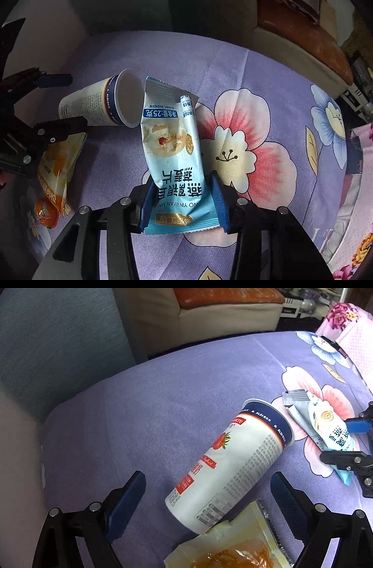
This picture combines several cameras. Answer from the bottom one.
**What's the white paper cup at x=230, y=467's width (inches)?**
1.8 inches

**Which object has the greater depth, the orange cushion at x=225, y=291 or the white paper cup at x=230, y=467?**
The orange cushion

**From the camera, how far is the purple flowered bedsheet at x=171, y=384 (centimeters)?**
19.2 centimeters

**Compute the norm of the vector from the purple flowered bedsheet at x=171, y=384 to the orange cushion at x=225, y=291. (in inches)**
27.9 inches

